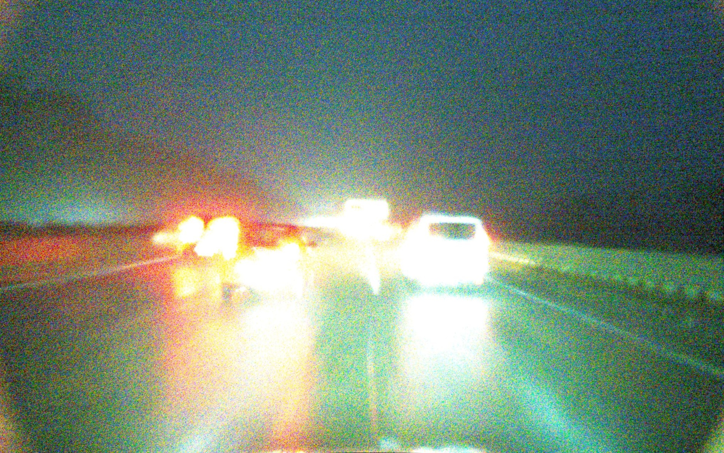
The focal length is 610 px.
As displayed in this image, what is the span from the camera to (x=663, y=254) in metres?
15.5

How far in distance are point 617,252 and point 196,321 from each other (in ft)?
42.6

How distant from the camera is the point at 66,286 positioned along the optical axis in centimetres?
1377

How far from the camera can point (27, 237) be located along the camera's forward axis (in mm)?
16198

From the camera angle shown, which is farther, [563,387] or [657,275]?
[657,275]

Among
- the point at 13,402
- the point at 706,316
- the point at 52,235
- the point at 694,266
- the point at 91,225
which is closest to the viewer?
the point at 13,402

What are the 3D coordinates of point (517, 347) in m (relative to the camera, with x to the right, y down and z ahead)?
(1.99, 1.56, 8.06)

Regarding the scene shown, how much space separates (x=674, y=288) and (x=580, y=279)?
518 cm

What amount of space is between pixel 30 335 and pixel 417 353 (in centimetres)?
511

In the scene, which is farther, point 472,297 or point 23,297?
point 472,297

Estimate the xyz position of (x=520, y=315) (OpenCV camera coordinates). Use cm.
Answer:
(283, 162, 1128)

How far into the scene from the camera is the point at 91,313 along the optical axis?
10142 mm

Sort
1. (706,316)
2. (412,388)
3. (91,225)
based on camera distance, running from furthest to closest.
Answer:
1. (91,225)
2. (706,316)
3. (412,388)

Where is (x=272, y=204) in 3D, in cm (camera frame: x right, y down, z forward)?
(-171, -31, 1083)

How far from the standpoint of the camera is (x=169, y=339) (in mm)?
7981

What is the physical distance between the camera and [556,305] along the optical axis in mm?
12994

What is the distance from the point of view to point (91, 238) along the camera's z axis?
19743 mm

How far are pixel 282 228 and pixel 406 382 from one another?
5.40 meters

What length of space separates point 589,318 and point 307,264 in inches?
204

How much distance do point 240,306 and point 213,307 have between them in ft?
1.61

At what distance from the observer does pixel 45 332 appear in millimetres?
7946

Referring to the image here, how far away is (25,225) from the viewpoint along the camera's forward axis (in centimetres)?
1668

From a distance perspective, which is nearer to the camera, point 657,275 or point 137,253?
point 657,275
